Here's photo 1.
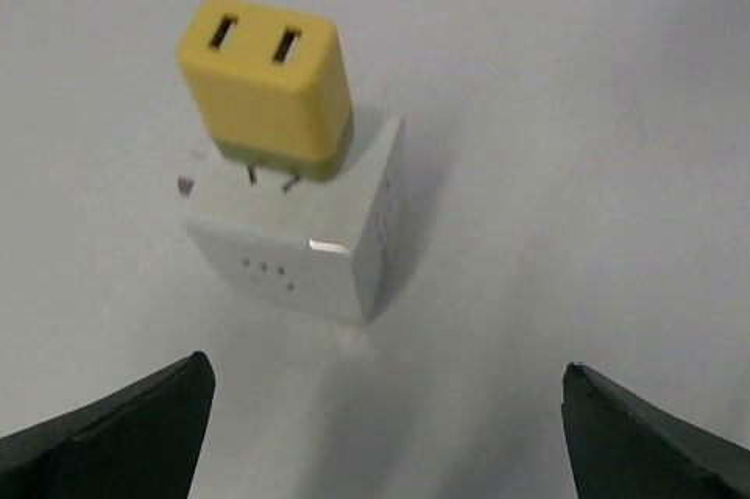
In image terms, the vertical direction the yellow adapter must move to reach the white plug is down.
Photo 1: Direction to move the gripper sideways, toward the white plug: left.
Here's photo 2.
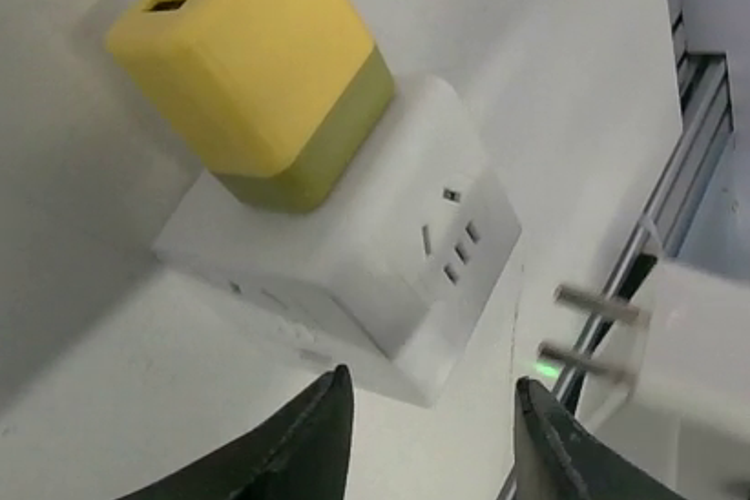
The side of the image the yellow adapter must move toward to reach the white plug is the right.
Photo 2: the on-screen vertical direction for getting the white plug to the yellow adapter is up
